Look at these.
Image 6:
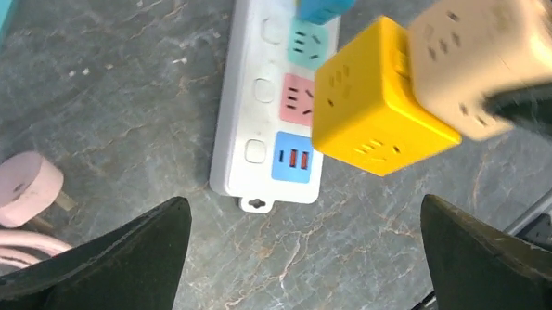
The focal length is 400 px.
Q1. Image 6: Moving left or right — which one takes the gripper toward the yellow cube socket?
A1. right

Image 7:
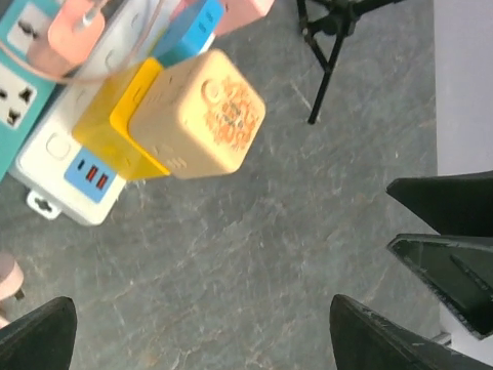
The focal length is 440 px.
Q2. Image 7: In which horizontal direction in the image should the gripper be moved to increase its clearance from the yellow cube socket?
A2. right

